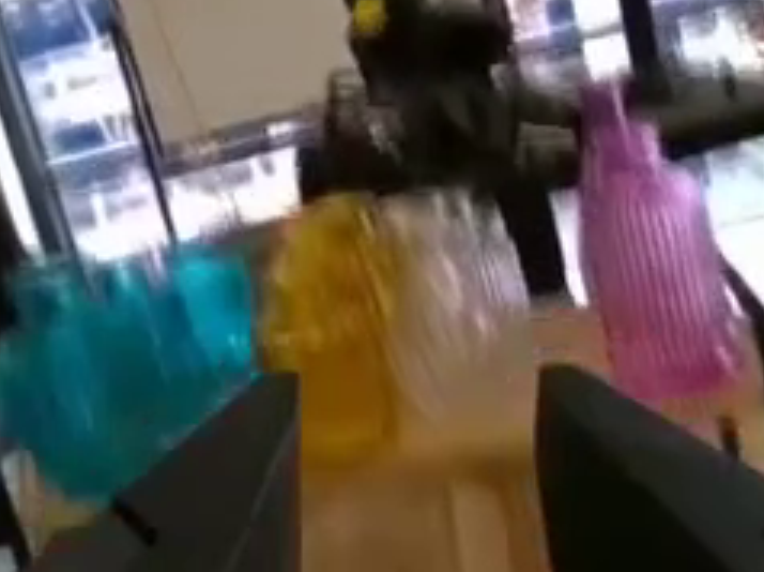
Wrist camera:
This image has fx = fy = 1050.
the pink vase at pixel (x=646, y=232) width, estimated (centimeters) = 6
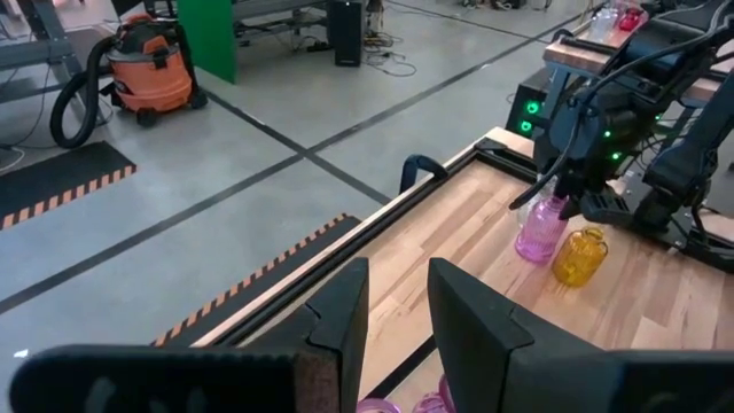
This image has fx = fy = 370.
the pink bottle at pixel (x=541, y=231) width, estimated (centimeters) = 6
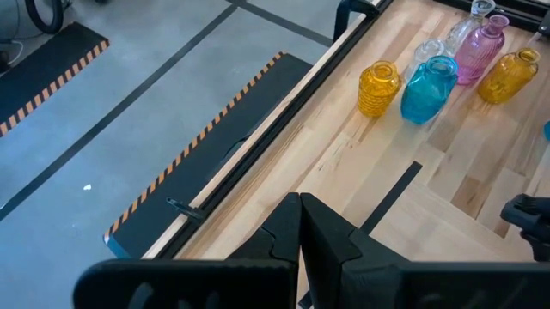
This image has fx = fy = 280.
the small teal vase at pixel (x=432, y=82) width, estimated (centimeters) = 7
